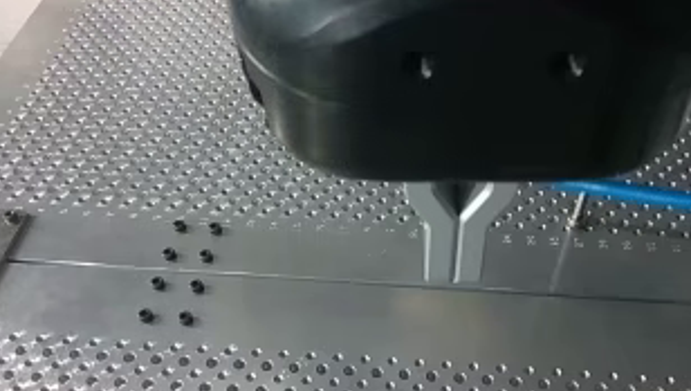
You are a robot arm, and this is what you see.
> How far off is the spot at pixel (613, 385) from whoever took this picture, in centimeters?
Roughly 46.9 centimeters from the viewpoint.
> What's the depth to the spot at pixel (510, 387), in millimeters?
Depth: 472 millimeters.
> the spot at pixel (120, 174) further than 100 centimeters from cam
no
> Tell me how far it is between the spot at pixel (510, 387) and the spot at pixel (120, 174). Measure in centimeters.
My estimate is 39.4 centimeters.
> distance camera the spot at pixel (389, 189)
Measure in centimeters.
Roughly 61.3 centimeters from the viewpoint.
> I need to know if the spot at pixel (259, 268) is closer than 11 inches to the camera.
no
